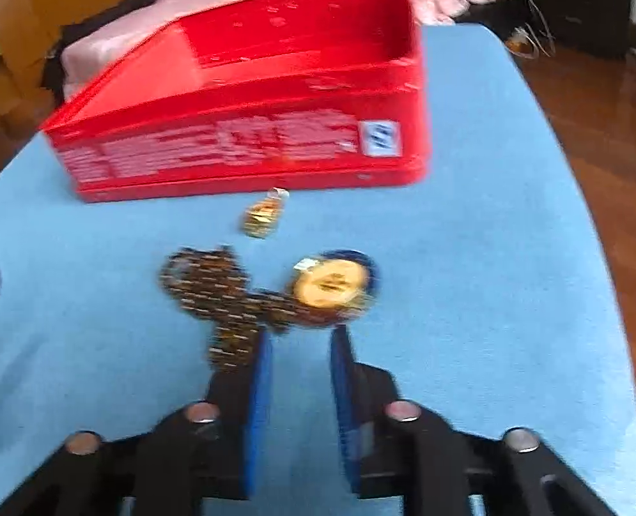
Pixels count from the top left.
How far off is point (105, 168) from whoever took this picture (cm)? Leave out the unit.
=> 22.2
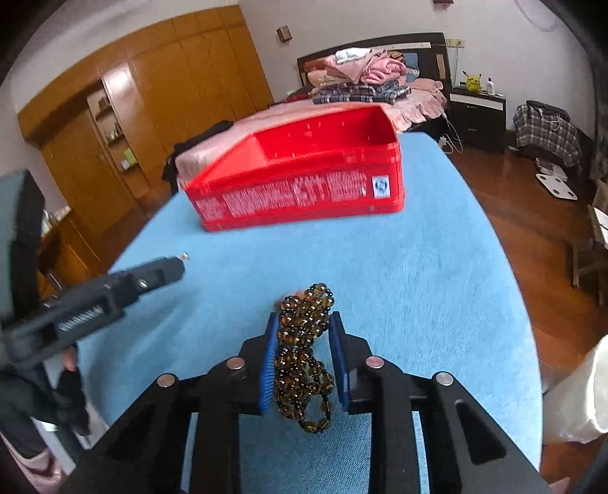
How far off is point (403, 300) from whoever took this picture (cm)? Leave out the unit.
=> 14.3
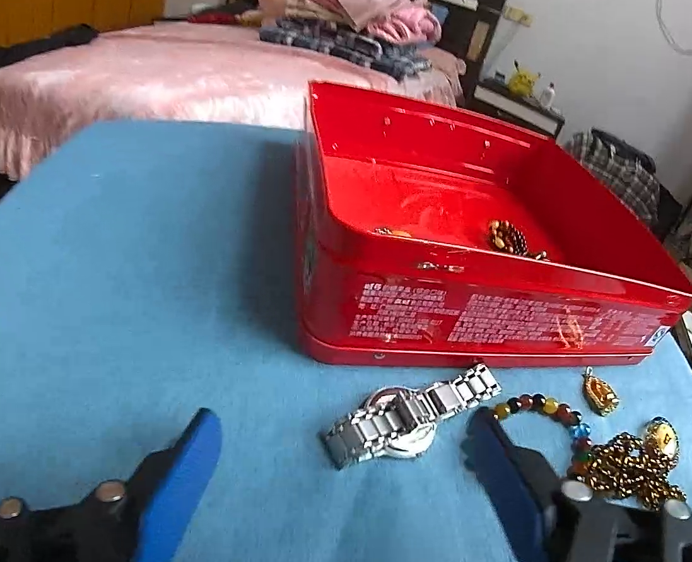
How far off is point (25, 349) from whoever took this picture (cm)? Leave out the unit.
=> 13.0
